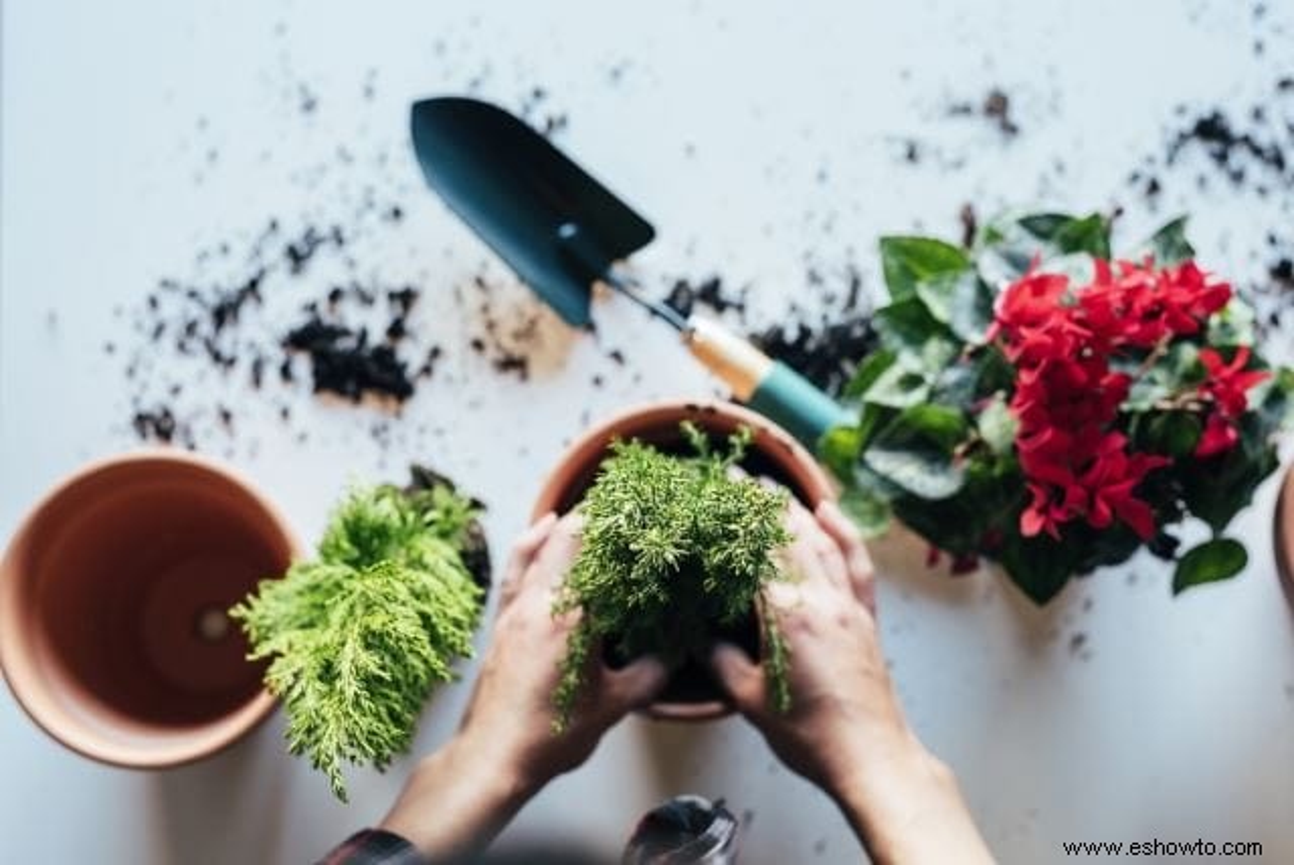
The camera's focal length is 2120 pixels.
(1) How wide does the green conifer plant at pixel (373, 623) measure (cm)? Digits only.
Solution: 9.8
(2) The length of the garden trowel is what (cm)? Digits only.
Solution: 28.3
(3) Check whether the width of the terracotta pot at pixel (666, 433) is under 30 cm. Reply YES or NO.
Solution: YES
